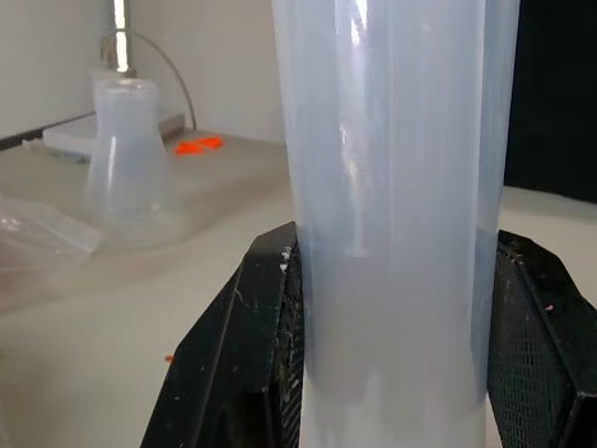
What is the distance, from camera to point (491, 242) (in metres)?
0.079

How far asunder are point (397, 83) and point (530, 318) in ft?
0.124

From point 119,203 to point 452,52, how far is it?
408 mm

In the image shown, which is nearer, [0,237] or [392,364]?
[392,364]

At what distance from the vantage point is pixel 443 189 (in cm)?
7.3

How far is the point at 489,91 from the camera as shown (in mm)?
71

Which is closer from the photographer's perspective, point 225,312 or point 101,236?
point 225,312

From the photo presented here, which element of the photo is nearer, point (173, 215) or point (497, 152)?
point (497, 152)

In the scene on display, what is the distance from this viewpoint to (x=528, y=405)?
6.8cm

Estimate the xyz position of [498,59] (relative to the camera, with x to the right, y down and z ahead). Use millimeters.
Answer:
(29, -24, 70)

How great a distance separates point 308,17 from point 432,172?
0.094ft

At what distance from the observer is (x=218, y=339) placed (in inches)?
2.67

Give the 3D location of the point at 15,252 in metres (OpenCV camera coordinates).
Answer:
(-0.204, 0.020, 0.382)

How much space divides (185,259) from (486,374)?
368 millimetres

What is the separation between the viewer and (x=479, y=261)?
0.257 ft

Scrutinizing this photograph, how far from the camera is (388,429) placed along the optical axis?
0.288 feet

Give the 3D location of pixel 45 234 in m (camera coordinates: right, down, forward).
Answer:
(-0.192, 0.008, 0.399)

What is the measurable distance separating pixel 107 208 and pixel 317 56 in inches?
15.76

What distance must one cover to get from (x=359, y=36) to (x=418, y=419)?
2.50 inches

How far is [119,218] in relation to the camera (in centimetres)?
44.0

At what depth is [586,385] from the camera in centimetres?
5.7
